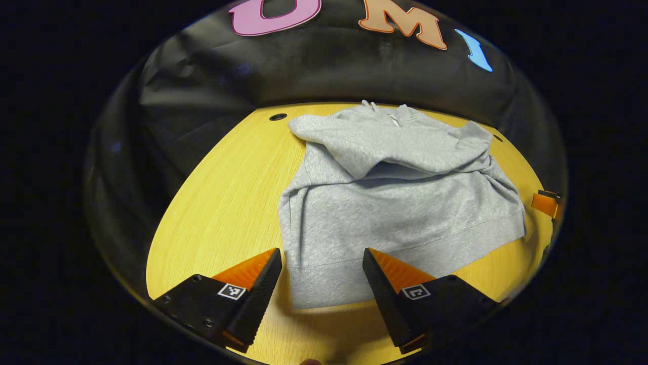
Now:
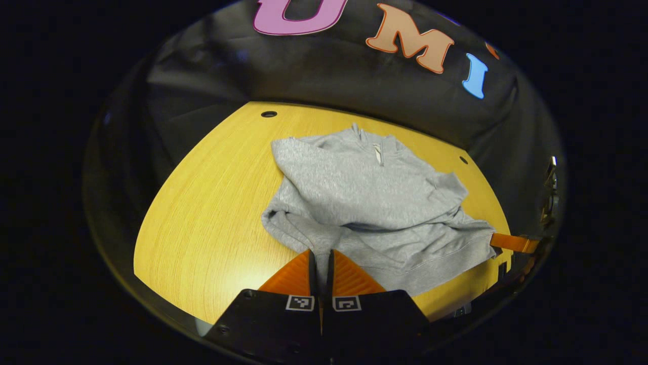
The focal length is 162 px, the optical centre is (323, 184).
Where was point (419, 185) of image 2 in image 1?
[444, 139]
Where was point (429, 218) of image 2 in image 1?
[464, 161]
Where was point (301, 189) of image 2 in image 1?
[327, 142]
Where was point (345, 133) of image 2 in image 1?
[358, 107]
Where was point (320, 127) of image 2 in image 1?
[334, 109]
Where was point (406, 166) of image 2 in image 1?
[424, 126]
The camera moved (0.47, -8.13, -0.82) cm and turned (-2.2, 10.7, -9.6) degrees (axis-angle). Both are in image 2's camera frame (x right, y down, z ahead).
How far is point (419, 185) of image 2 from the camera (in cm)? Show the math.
In image 1: (444, 139)
Lens distortion: too large to triangulate
Depth ≈ 31.5 cm
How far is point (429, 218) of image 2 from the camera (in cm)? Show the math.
In image 1: (464, 161)
Lens distortion: too large to triangulate
Depth ≈ 24.2 cm
